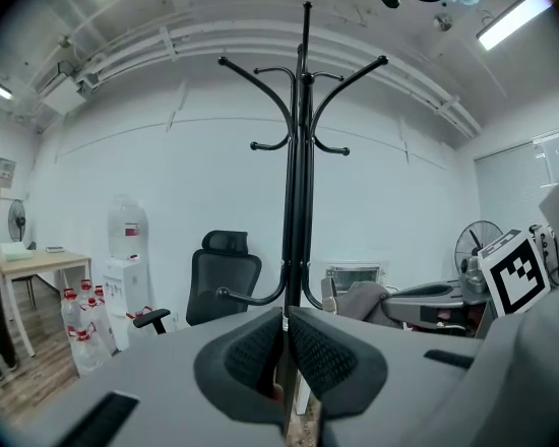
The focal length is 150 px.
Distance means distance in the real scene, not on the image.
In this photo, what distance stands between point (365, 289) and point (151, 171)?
1776 mm

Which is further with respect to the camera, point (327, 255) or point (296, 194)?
point (327, 255)

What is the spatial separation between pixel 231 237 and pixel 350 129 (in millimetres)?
1538

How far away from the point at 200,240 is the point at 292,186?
116.3 centimetres

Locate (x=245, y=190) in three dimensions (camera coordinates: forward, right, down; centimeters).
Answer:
(125.6, -28.3, -27.6)

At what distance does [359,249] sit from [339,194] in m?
0.536

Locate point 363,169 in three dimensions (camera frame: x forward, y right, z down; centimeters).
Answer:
(134.8, 81.1, -53.9)

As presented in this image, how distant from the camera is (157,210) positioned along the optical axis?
1184 millimetres

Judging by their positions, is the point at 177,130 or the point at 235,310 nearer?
the point at 235,310

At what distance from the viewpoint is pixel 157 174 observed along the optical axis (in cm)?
120.1

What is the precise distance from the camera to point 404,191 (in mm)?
1373

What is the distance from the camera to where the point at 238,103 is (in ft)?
4.250

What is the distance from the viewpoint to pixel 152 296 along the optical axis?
1132 mm

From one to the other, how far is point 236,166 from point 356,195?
110.4cm

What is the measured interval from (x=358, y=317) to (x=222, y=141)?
1.525 meters

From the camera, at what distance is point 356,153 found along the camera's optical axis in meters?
1.353

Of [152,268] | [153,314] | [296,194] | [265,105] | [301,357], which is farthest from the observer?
[265,105]

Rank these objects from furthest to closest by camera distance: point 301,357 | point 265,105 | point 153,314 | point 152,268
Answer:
point 265,105 > point 152,268 > point 153,314 > point 301,357

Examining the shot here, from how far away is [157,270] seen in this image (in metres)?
1.154

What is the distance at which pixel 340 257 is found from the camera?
128.8cm

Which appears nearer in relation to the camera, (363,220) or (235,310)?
(235,310)

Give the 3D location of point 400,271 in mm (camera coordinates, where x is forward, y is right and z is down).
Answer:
(1326, 1291, 504)

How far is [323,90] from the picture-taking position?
4.533 feet
